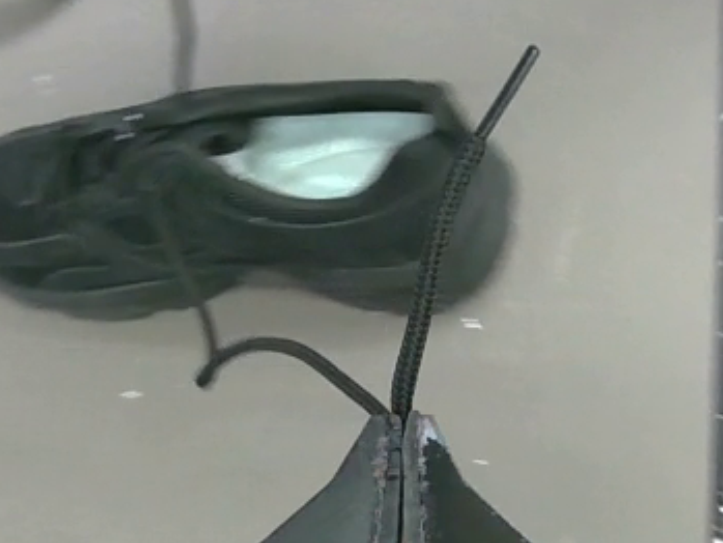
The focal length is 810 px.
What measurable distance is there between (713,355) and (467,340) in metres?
0.11

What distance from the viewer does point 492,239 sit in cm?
35.9

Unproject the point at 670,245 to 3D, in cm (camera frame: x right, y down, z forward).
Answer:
(14.6, -1.2, 37.8)

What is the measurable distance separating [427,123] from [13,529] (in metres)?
0.28

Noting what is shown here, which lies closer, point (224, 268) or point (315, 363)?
point (224, 268)

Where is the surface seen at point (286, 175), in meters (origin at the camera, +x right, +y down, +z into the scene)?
(-0.030, -0.039, 0.338)

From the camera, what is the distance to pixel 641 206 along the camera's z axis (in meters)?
0.39

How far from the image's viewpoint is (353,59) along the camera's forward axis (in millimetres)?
446

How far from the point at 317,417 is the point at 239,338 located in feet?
0.19

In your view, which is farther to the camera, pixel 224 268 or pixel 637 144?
pixel 637 144

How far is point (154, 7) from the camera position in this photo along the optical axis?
0.48m

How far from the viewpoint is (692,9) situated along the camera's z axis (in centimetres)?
41.4

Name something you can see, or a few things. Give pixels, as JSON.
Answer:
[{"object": "thin lace", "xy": [440, 249]}]

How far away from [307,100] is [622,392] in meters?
0.19

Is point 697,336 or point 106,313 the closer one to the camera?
point 697,336

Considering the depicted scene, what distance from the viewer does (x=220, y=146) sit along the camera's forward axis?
335mm

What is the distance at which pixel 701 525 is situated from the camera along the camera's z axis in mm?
336

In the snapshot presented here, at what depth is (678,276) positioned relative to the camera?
373 mm
